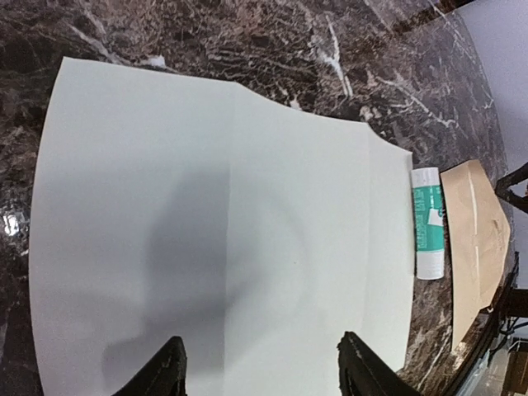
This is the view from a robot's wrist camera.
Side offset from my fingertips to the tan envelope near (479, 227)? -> Should be 291 mm right.
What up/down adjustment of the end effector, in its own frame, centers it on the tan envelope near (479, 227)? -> The gripper should go 66 mm down.
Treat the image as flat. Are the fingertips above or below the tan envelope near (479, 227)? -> The fingertips appear below the tan envelope near (479, 227) in the image.
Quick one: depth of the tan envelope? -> Somewhere near 293 mm.
